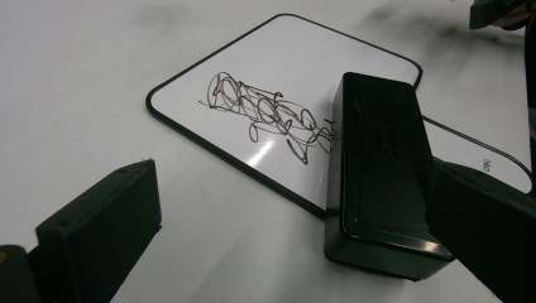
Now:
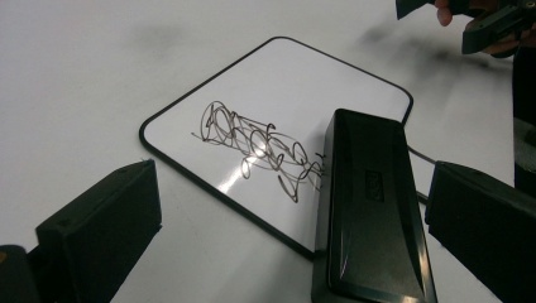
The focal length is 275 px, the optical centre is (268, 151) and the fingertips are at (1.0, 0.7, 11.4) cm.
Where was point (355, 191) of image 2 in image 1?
[367, 145]
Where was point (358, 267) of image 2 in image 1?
[373, 213]
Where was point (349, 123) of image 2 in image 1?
[358, 84]
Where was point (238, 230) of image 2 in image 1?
[248, 190]
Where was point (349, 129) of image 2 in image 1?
[359, 90]
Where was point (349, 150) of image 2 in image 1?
[359, 109]
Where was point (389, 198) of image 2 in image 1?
[402, 152]
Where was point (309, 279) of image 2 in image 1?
[321, 236]
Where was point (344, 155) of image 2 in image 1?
[354, 113]
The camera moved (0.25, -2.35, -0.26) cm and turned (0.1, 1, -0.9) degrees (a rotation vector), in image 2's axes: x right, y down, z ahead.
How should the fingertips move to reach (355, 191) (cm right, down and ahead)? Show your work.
In image 1: (367, 145)
Lens distortion: small
With the camera's turn undone = (367, 145) rotated by (-0.1, -1, 0.9) degrees = (362, 147)
Parallax in y = 147 - 191 = -44 px
Pixels from centre = 147 - 151 = -4 px
Depth = (focal length * move down - pixels from centre * move ahead) / parallax = (275 * (-2.35) - (-4) * (-0.26)) / (-44) = (-646.25 - 1.04) / (-44) = -647.29 / (-44) = 14.7 cm
Right of the camera = (x - centre x) * depth / focal length = (355 - 268) * 14.7 / 275 = 4.7 cm
Down from the camera = (y - centre y) * depth / focal length = (191 - 151) * 14.7 / 275 = 2.1 cm
From the fingertips = (right, down, depth) - fingertips = (4.7, 2.1, 14.7) - (1.0, 0.7, 11.4) = (3.7, 1.4, 3.3) cm
Between the fingers? no
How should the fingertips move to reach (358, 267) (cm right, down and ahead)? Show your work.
In image 1: (373, 213)
Lens distortion: small
With the camera's turn undone = (373, 213) rotated by (-0.1, -1, 0.9) degrees = (367, 215)
Parallax in y = 215 - 267 = -52 px
Pixels from centre = 215 - 151 = 64 px
Depth = (focal length * move down - pixels from centre * move ahead) / parallax = (275 * (-2.35) - 64 * (-0.26)) / (-52) = (-646.25 - (-16.64)) / (-52) = -629.61 / (-52) = 12.1 cm
Right of the camera = (x - centre x) * depth / focal length = (358 - 268) * 12.1 / 275 = 4.0 cm
Down from the camera = (y - centre y) * depth / focal length = (267 - 151) * 12.1 / 275 = 5.1 cm
From the fingertips = (right, down, depth) - fingertips = (4.0, 5.1, 12.1) - (1.0, 0.7, 11.4) = (3.0, 4.4, 0.7) cm
Between the fingers? no
